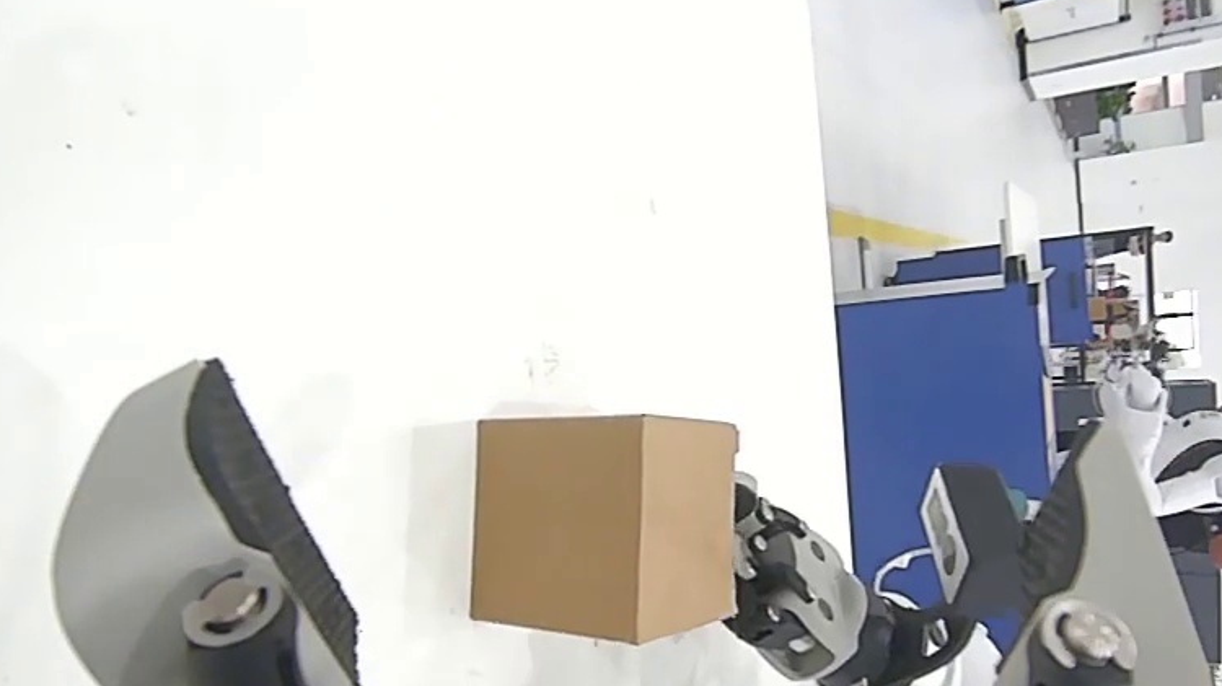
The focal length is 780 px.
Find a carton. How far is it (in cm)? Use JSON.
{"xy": [603, 525], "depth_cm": 28.4}
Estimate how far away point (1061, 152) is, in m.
6.180
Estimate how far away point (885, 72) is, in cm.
346.4
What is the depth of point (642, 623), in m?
0.276
